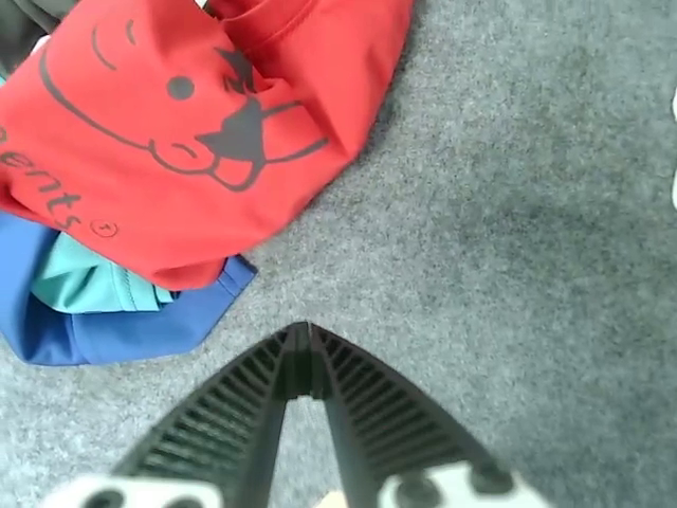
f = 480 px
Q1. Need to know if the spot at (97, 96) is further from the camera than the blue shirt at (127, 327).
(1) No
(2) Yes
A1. 1

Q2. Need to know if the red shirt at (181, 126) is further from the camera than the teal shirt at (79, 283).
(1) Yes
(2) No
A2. 2

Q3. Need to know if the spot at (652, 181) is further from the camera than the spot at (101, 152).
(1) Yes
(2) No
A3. 1

